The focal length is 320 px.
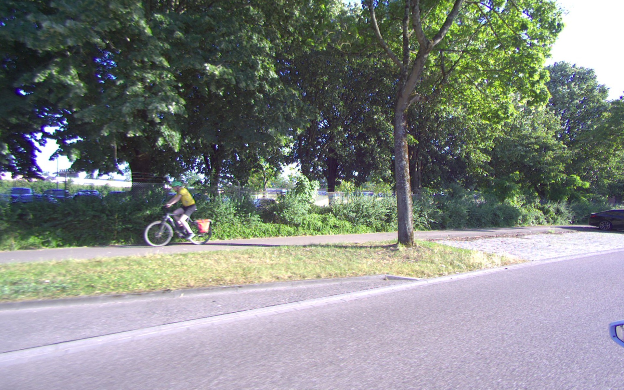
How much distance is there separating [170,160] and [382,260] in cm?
952

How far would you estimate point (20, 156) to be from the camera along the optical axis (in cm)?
1267

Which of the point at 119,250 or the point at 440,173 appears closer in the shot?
the point at 119,250

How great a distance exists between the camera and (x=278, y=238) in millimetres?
11141

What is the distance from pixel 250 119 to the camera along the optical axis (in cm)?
990

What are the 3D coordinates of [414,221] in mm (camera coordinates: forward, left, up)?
(17072, -5360, -1237)

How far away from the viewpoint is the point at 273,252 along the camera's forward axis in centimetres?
863

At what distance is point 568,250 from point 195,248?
39.9ft

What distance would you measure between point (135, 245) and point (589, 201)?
3956cm

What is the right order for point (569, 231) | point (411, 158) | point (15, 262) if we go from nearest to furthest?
1. point (15, 262)
2. point (569, 231)
3. point (411, 158)

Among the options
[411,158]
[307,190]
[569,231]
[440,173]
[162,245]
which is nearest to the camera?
[162,245]

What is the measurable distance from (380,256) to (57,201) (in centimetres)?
946

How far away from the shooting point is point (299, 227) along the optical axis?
13.3 metres

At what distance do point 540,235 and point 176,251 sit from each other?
655 inches

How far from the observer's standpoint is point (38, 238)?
29.1 feet

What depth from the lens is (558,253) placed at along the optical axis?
1006 cm

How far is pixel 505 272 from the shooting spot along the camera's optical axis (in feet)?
24.0

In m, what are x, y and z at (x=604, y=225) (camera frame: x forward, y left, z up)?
(21.57, -19.55, -1.79)

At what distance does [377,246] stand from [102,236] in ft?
27.6

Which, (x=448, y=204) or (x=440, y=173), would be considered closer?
(x=448, y=204)

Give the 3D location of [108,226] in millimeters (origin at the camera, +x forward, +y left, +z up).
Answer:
(9858, 6349, -862)

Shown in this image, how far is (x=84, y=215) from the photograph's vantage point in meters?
9.33

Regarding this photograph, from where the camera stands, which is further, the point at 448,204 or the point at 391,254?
the point at 448,204
